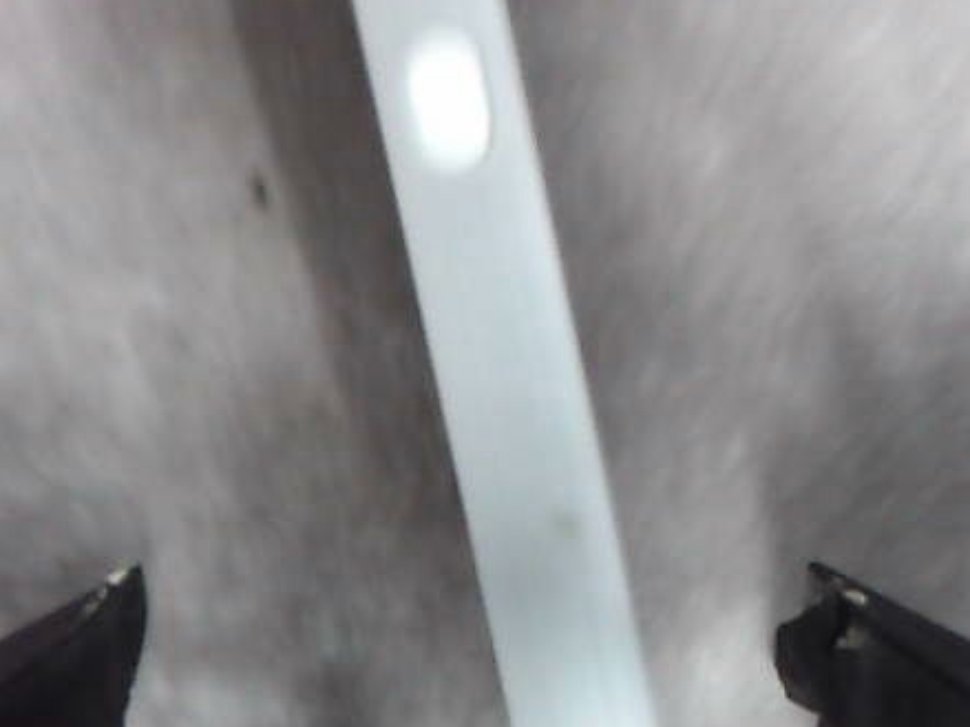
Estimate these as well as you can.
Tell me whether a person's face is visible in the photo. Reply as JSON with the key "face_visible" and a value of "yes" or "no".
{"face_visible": "no"}

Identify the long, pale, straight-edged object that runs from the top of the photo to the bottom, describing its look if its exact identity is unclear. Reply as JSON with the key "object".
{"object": "flat whitish strip with a rounded slot-shaped bright spot near its top"}

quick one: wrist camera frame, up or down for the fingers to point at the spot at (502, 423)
Up, in its own frame.

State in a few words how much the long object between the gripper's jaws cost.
Can't tell from the photo.

